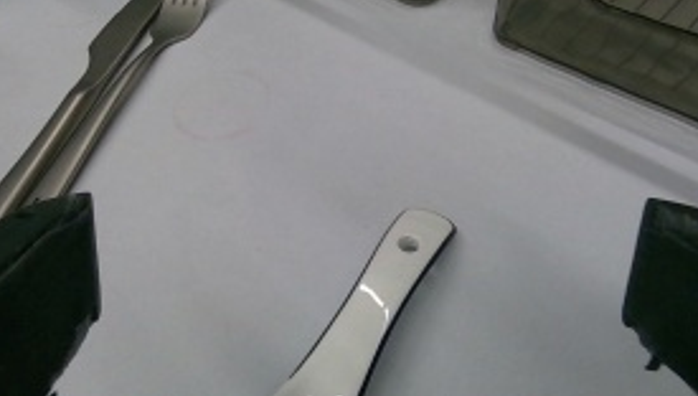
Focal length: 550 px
### Can you tell how far the point at <414, 92> is from the camera (centimeters)? Just the number.
21.2

### camera to the white ceramic spoon at <338, 361> longer than camera to the point at <189, 199>?
no

### What's the straight distance from the white ceramic spoon at <338, 361> over to the point at <414, 92> (centimeters)? Just the number.
11.1

### What's the z-distance of the point at <16, 384> from the camera (centimeters)? Just the number.
6.2

### I'm trying to figure out if the point at <651, 153> or the point at <237, 95> is closer to the camera. Which?
point at <651, 153>

### what depth is the point at <402, 49> at
Answer in centimeters. Just the number.
22.7

### The point at <574, 191> is how far from the camera (centimeters)? Just the number.
18.0

### Using depth, how far is the point at <189, 199> from the point at <574, 191> (centimeters)? Just the number.
12.7

